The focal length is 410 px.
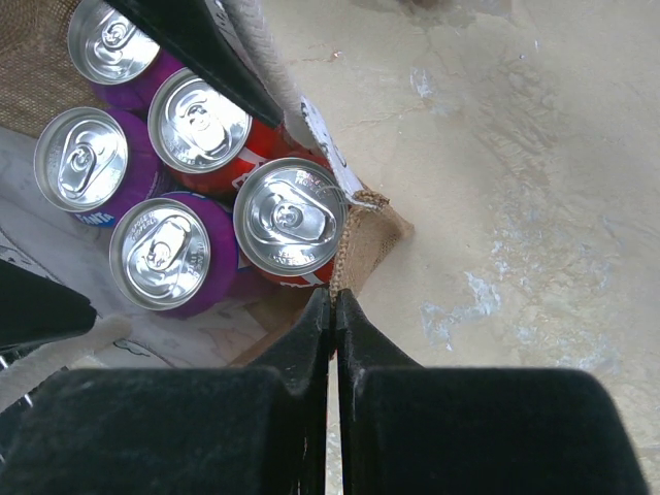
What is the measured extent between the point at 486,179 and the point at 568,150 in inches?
2.32

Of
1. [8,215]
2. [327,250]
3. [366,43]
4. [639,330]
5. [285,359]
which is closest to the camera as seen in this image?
[285,359]

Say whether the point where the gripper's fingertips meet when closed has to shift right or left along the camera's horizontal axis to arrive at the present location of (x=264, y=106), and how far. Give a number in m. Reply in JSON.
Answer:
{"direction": "left", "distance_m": 0.019}

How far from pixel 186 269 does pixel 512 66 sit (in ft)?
0.853

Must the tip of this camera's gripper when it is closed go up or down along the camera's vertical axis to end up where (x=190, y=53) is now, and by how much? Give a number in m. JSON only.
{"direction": "up", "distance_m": 0.057}

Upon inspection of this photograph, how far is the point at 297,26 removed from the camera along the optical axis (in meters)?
0.312

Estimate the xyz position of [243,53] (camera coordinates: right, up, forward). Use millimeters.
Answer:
(-22, 48, 97)

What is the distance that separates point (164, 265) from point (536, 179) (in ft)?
0.801

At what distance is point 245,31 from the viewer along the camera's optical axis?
9.8cm

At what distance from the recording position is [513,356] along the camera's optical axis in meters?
0.274

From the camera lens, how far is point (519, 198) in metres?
0.280

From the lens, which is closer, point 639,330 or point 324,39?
point 639,330

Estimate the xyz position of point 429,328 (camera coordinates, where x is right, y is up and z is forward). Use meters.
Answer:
(0.065, -0.053, 0.284)

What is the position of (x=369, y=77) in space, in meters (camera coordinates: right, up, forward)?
(0.024, 0.131, 0.301)

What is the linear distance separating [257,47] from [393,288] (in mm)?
211

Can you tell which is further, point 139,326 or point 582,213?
point 582,213

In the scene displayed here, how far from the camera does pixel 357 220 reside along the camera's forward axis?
0.462 feet

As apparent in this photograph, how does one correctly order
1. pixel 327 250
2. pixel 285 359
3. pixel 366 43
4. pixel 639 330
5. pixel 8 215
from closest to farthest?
pixel 285 359
pixel 327 250
pixel 8 215
pixel 639 330
pixel 366 43

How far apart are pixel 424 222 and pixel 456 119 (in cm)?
7.8

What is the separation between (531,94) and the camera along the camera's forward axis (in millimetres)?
283

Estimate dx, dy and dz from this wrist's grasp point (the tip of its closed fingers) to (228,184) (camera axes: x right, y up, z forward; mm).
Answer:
(-53, 50, 51)

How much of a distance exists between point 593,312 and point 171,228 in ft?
0.876

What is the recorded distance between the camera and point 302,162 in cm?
18.2

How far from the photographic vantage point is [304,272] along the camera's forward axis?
0.179m

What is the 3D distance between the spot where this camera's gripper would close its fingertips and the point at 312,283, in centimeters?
3.8

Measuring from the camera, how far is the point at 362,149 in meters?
0.299
